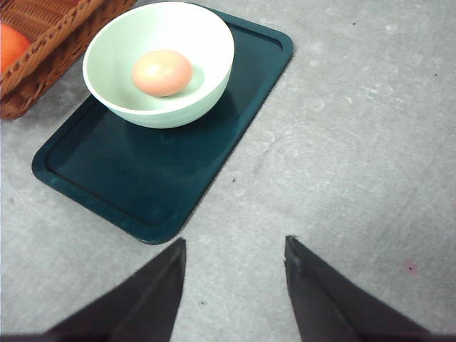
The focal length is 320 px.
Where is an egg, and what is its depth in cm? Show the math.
Pixel: (162, 73)
Opposite edges: (132, 73), (192, 73)
Size in the image = 192 - 132 = 60 px
Actual size ≈ 5.7 cm
Distance from the camera = focal length × actual size / size in the image = 320 × 5.7 / 60 = 30.4 cm
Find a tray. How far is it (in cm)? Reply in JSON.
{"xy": [141, 177], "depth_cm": 29.8}
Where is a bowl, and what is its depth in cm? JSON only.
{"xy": [182, 28], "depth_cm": 32.0}
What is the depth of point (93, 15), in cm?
35.3
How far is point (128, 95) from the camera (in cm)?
31.8
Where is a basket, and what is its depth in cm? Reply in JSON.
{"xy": [60, 28], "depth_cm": 31.5}
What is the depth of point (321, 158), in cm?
30.0
